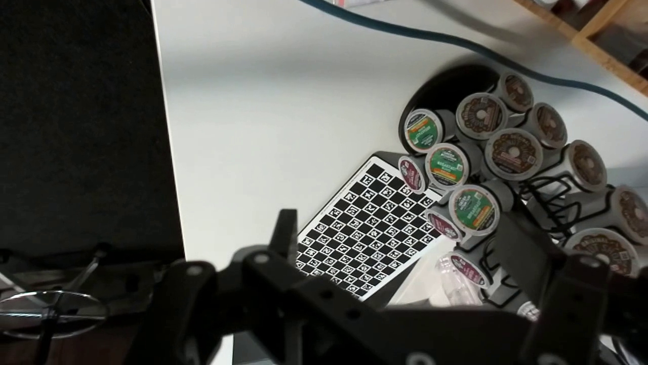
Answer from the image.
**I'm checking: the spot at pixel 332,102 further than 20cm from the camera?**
Yep

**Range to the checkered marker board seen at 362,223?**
About 58.8cm

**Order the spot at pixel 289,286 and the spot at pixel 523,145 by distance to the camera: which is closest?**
The spot at pixel 289,286

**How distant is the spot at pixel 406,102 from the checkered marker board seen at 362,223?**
About 21.2cm

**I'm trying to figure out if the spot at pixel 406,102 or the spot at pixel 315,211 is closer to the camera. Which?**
The spot at pixel 406,102

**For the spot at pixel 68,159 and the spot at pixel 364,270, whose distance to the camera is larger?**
The spot at pixel 68,159

